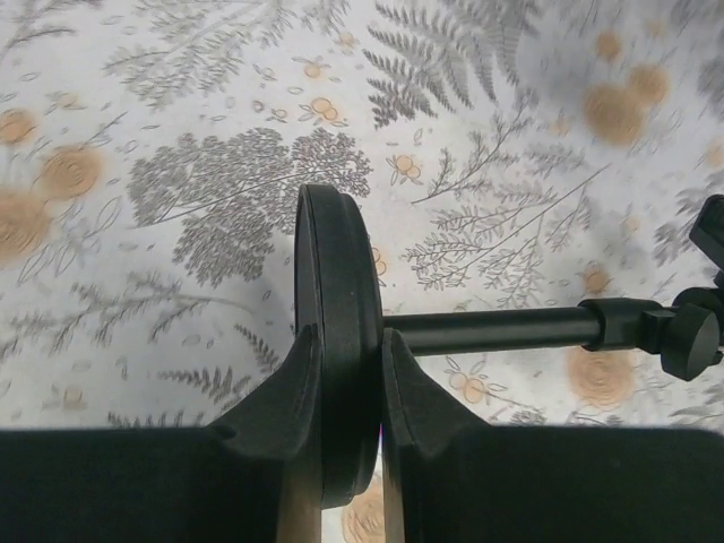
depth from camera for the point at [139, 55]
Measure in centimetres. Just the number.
27.9
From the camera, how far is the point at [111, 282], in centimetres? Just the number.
24.3
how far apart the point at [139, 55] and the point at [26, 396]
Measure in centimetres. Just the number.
19.2
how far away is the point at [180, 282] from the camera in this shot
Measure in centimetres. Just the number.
24.9
